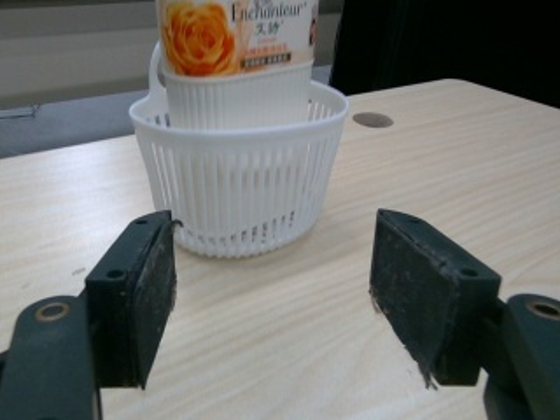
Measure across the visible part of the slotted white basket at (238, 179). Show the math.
Actual size ≈ 12.1 cm
Edges: (148, 174), (331, 168)
Apparent size = √((331 − 148)² + (174 − 168)²) = 183 px
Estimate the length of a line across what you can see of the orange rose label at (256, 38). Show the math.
Actual size ≈ 8.7 cm
Edges: (161, 38), (314, 38)
Apparent size = 314 − 161 = 153 px
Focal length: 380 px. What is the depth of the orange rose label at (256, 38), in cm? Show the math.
Depth = focal length × actual size ÷ apparent size = 380 × 8.7 ÷ 153 = 21.6 cm
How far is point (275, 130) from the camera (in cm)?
21.2
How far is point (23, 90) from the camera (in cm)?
136.5
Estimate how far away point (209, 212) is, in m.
0.240
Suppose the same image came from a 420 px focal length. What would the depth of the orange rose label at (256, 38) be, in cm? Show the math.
Depth = focal length × actual size ÷ apparent size = 420 × 8.7 ÷ 153 = 23.9 cm
